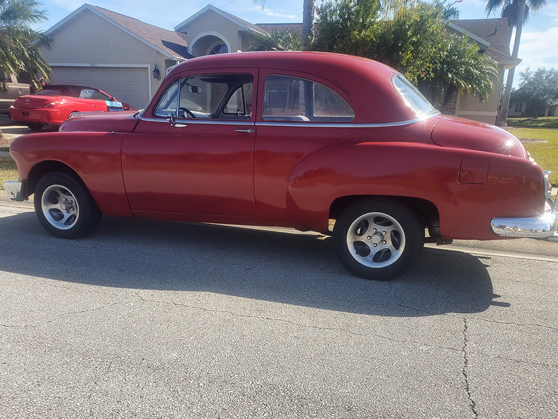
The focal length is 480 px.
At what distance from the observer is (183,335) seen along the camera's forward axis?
10.5ft

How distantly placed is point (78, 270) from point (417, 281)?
3027mm

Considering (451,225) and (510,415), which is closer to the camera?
(510,415)

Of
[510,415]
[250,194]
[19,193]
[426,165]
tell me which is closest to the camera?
[510,415]

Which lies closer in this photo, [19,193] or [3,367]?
[3,367]

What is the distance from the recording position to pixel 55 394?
254 cm

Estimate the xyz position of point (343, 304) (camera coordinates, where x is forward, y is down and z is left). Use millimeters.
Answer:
(3719, 740, -505)

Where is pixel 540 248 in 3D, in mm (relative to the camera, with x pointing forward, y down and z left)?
(5274, 429, -2916)

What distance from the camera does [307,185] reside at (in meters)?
4.13

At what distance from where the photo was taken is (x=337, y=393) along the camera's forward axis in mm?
2598

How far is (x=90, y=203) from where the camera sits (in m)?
5.06

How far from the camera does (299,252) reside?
4.99 metres

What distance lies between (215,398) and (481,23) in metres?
26.5

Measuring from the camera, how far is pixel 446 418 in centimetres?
242

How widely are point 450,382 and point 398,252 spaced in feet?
4.88

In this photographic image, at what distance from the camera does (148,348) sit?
119 inches

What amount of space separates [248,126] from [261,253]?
133cm

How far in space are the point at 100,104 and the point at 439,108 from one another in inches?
509

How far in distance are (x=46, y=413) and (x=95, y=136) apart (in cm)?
315

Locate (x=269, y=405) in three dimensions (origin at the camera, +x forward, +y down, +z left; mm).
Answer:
(2491, 1023, 50)

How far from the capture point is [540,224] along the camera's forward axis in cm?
365

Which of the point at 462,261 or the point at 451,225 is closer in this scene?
the point at 451,225

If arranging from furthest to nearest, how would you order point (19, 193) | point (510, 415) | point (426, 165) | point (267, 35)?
point (267, 35)
point (19, 193)
point (426, 165)
point (510, 415)
